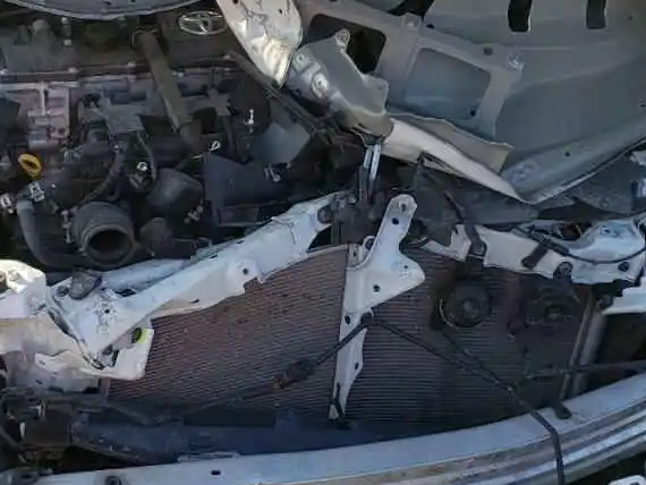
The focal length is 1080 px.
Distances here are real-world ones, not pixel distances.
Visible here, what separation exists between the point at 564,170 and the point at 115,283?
896 mm

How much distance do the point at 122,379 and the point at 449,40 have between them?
86cm

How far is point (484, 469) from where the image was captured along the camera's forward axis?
2.04m

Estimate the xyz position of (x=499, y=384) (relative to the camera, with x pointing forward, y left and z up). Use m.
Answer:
(2.15, -0.34, -0.28)

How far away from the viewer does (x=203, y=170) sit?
2065 millimetres

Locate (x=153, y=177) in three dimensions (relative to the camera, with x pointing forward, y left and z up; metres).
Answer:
(2.00, 0.32, 0.12)

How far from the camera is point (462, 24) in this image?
208cm

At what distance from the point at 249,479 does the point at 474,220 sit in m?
0.64

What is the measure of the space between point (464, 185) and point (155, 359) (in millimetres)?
684

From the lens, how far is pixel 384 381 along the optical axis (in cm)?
222

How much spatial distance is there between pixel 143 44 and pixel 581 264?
0.96 meters

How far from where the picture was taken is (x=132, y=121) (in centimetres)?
204

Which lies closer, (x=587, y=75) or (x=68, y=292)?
(x=68, y=292)

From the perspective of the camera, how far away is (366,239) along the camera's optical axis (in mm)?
1998

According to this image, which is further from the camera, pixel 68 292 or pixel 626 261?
pixel 626 261

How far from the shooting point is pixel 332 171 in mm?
2169

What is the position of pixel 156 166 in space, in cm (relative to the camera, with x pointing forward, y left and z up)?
(203, 32, 15)

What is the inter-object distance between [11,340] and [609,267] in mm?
1152

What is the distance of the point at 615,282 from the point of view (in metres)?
2.20

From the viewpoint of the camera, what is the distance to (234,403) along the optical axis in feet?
6.90
